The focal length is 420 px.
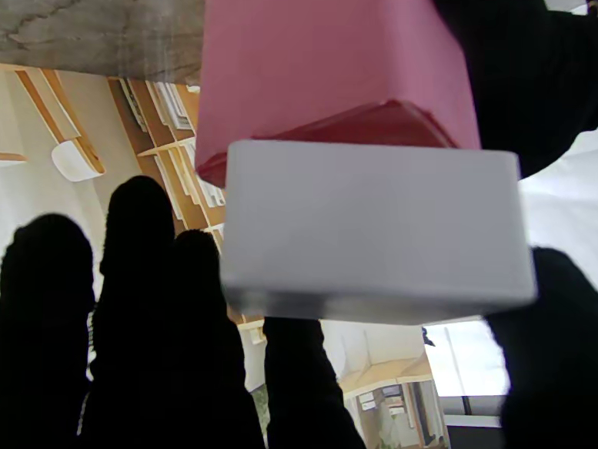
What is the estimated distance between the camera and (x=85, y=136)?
43.1 cm

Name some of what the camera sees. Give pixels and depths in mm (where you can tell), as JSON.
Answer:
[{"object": "scraper", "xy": [374, 226], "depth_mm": 79}, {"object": "container", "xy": [330, 35]}]

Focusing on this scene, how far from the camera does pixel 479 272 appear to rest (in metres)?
0.08

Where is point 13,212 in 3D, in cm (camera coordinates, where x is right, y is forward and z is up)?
(-25.9, 34.5, 1.0)

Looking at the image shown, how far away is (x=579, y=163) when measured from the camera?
1.52m

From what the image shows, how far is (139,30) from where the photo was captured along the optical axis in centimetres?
40.5

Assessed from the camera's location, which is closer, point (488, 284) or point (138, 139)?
point (488, 284)

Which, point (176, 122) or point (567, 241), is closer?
point (176, 122)

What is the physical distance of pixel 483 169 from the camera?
85mm

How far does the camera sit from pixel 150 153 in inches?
19.10

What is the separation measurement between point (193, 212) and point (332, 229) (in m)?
0.44

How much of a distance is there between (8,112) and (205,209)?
23.9 cm

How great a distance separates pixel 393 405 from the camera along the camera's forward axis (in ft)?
2.85

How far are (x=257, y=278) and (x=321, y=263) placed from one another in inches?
0.48

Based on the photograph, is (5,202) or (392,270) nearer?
(392,270)

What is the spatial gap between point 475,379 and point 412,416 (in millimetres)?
973

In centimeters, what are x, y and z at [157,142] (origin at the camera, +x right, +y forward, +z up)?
(-17.8, 50.2, 10.3)

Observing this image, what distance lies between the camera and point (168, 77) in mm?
542
